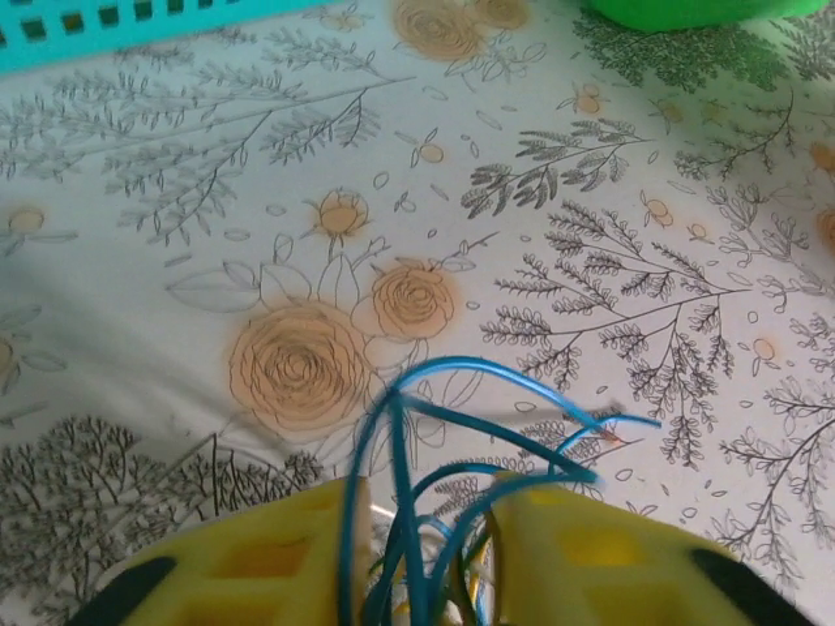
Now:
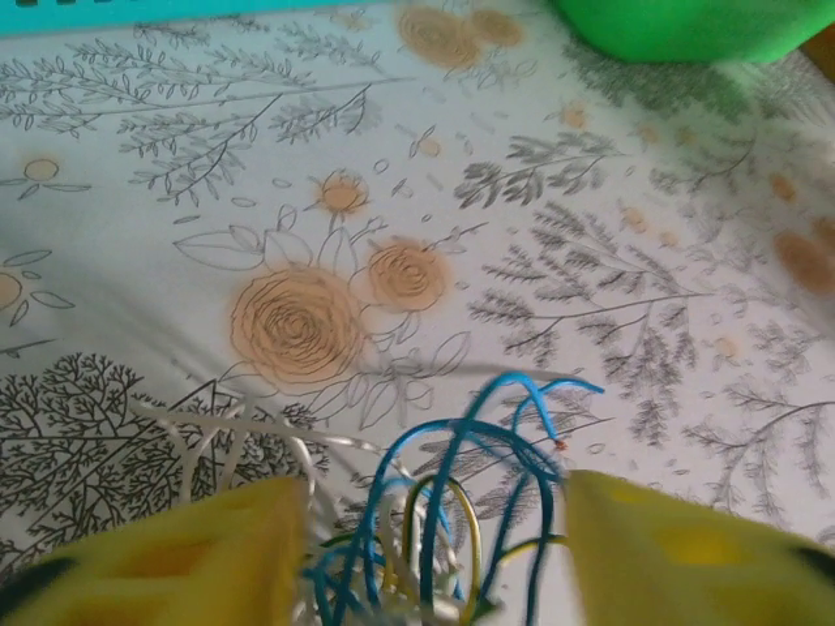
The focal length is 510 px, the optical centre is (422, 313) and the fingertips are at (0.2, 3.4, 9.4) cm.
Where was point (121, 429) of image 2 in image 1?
[122, 496]
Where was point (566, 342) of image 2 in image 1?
[588, 358]
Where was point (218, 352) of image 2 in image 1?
[217, 404]
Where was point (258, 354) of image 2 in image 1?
[259, 401]
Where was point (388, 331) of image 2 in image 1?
[395, 364]
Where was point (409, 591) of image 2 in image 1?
out of view
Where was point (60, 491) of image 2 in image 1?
[62, 567]
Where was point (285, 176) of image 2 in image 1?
[279, 202]
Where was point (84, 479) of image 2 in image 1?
[86, 553]
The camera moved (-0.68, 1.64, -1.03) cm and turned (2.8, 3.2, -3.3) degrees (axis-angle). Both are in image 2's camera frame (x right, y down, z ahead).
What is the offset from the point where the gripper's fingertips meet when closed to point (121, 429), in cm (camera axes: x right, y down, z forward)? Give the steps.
In image 1: (122, 496)
Lens distortion: small
With the camera's turn undone = (122, 496) rotated by (-2.8, -3.2, 3.3) degrees = (65, 512)
Disparity in y = 512 - 429 = 83 px
Pixels from centre = 512 - 313 = 199 px
Depth = (focal length × move down - pixels from centre × move ahead) / disparity = (510 × 1.64 - 199 × (-1.03)) / 83 = (836.4 - (-204.97)) / 83 = 1041.37 / 83 = 12.5 cm
Right of the camera = (x - centre x) × depth / focal length = (121 - 422) × 12.5 / 510 = -7.4 cm
Down from the camera = (y - centre y) × depth / focal length = (429 - 313) × 12.5 / 510 = 2.8 cm
From the fingertips = (right, down, depth) - fingertips = (-7.4, 2.8, 12.5) - (0.2, 3.4, 9.4) = (-7.6, -0.6, 3.1) cm
Would the fingertips close on that exact spot? no
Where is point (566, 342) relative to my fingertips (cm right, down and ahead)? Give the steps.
In image 1: (588, 358)
Lens distortion: small
With the camera's turn undone = (588, 358) rotated by (-2.8, -3.2, 3.3) degrees = (554, 391)
Disparity in y = 391 - 342 = 49 px
Pixels from centre = 391 - 313 = 78 px
Depth = (focal length × move down - pixels from centre × move ahead) / disparity = (510 × 1.64 - 78 × (-1.03)) / 49 = (836.4 - (-80.34)) / 49 = 916.74 / 49 = 18.7 cm
Right of the camera = (x - centre x) × depth / focal length = (566 - 422) × 18.7 / 510 = 5.3 cm
Down from the camera = (y - centre y) × depth / focal length = (342 - 313) × 18.7 / 510 = 1.1 cm
From the fingertips = (right, down, depth) - fingertips = (5.3, 1.1, 18.7) - (0.2, 3.4, 9.4) = (5.1, -2.3, 9.3) cm
Would the fingertips close on that exact spot? no
